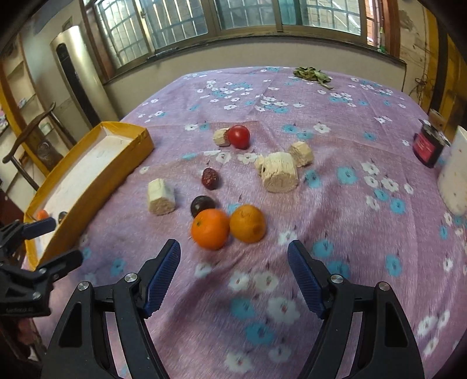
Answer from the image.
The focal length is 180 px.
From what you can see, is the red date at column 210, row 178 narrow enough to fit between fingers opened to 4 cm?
Yes.
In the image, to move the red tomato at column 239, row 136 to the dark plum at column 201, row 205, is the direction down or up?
Down.
